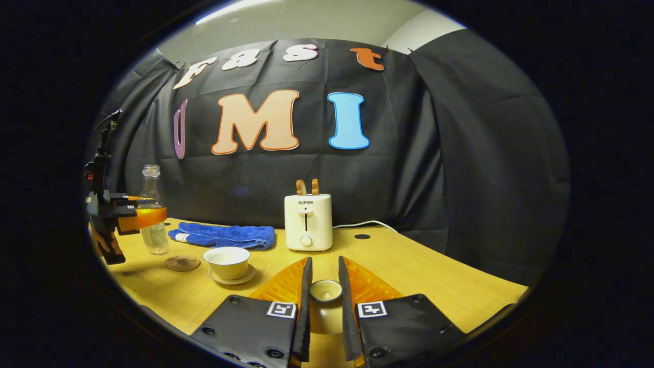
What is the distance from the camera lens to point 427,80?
0.610m

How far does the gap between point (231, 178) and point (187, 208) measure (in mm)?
326

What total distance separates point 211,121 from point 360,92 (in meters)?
0.737

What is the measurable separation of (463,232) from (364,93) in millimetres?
855

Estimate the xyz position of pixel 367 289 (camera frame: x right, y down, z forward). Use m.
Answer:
(0.025, 0.073, 0.083)

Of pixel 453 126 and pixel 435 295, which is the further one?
pixel 453 126

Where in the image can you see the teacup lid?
[325, 290]

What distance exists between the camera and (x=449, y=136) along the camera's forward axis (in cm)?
53.8

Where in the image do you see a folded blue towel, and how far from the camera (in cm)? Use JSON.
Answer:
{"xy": [225, 236], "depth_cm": 42.9}

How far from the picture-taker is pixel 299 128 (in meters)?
0.637

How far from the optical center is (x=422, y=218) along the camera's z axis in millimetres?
656

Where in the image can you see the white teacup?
[228,261]

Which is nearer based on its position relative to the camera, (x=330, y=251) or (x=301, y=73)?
(x=330, y=251)

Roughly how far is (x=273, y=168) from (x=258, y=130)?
197 mm

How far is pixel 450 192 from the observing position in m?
0.561

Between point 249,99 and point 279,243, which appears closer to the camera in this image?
point 279,243

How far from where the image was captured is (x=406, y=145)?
2.142 feet

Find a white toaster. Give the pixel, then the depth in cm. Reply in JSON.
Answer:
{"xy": [307, 221], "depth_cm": 41.8}

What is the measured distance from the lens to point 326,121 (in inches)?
25.70

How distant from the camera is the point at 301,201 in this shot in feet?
1.370

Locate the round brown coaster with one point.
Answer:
[182, 263]

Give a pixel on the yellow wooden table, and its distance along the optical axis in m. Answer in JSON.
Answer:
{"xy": [434, 286], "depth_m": 0.190}

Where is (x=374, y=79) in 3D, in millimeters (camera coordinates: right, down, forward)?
(254, -661, 677)
